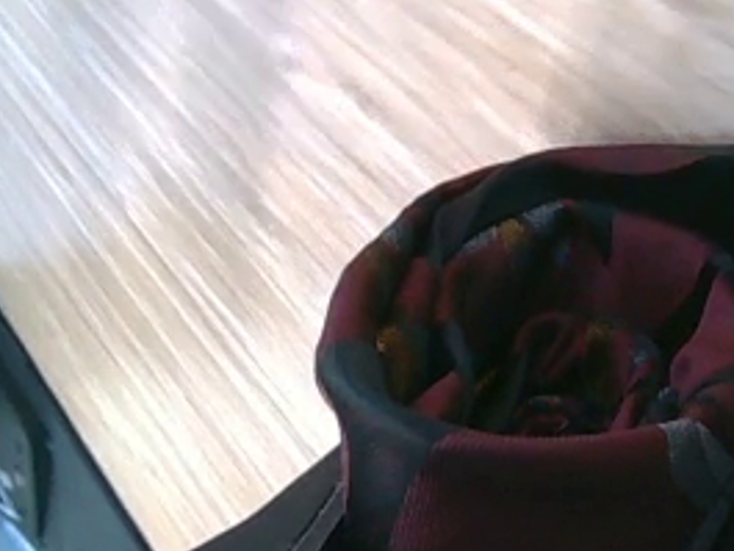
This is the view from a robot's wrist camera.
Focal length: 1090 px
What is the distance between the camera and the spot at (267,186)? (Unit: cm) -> Roughly 25.0 cm.
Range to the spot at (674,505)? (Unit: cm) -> Looks like 9.4 cm.
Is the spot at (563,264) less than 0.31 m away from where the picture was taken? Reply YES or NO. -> YES.
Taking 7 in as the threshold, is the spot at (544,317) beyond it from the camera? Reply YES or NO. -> NO.
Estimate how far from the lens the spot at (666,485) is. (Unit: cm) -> Somewhere near 9.3 cm.
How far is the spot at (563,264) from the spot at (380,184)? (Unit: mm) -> The distance is about 85 mm.
